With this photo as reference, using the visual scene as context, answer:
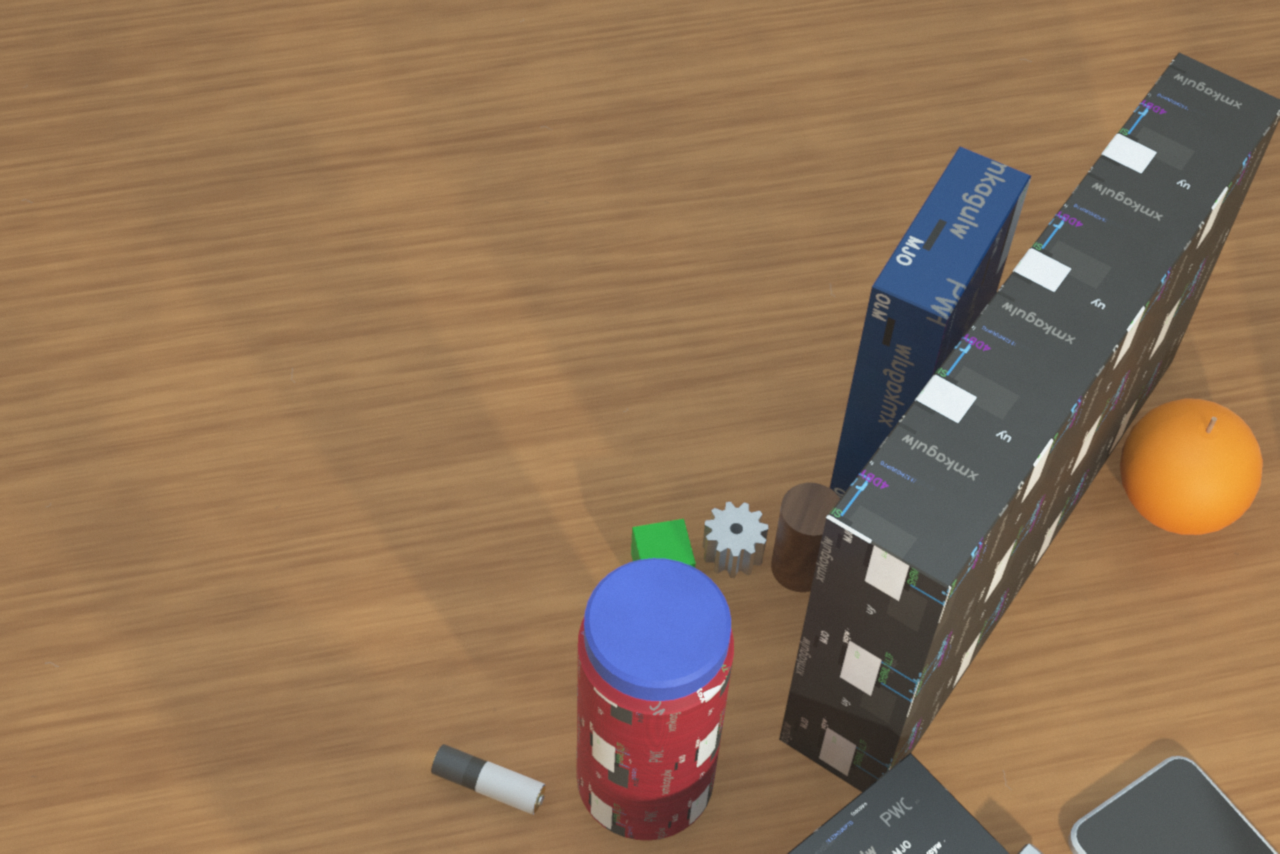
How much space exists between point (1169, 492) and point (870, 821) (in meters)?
0.244

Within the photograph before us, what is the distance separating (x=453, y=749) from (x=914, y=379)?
10.29 inches

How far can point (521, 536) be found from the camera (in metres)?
0.919

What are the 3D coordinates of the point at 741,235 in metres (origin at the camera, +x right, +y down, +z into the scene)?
(0.056, -0.105, 1.032)

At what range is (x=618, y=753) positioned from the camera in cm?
75.9

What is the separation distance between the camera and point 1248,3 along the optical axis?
3.770 ft

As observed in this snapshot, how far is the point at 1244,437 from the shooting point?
896 millimetres

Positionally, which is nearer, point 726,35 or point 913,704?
point 913,704

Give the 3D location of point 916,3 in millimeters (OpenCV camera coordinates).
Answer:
(167, -256, 1140)

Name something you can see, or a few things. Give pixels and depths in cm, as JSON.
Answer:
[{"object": "jar", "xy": [651, 697], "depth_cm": 71.6}, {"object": "box", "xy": [928, 299], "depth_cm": 77.8}]

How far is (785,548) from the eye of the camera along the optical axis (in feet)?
2.892

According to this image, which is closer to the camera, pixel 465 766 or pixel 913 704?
pixel 913 704

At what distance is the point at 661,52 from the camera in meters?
1.110

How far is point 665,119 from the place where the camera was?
42.49 inches

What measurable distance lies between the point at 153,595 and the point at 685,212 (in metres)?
0.355

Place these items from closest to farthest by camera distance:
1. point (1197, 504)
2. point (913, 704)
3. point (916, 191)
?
point (913, 704), point (1197, 504), point (916, 191)

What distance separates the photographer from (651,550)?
0.887m

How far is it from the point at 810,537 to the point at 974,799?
0.138 meters
